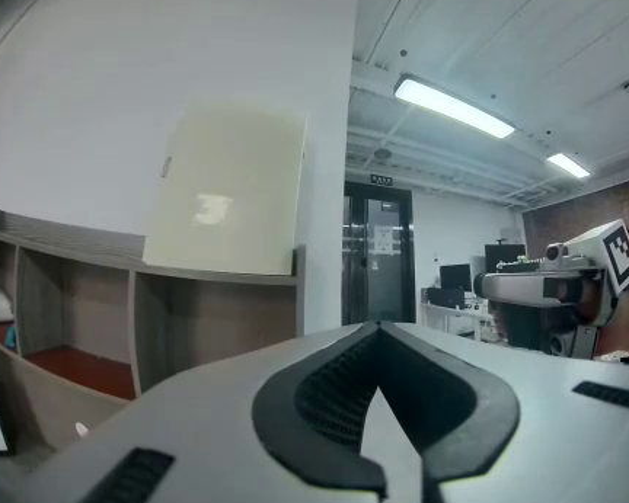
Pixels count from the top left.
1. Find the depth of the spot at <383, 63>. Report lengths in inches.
roughly 51.2 in
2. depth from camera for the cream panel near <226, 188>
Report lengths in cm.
roughly 36.3 cm
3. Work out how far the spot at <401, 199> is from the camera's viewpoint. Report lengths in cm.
roughly 348.5 cm
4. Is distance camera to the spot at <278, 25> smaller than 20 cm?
no
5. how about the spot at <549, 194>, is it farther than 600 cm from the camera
no
